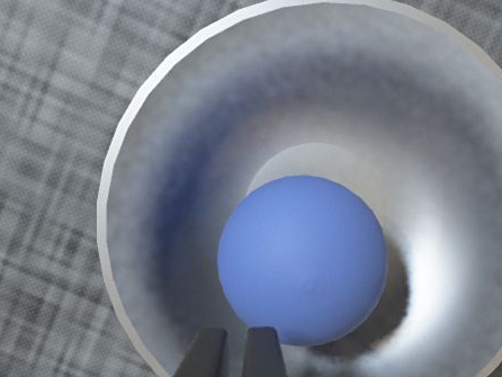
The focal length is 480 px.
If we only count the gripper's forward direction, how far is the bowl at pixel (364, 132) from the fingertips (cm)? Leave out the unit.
6.6
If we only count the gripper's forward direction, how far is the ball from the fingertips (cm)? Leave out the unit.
0.9
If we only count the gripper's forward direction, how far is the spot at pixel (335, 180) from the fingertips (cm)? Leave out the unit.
6.7
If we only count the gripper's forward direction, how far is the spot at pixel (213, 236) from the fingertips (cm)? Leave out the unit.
6.5
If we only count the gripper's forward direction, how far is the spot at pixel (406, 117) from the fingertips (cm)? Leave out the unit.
6.0
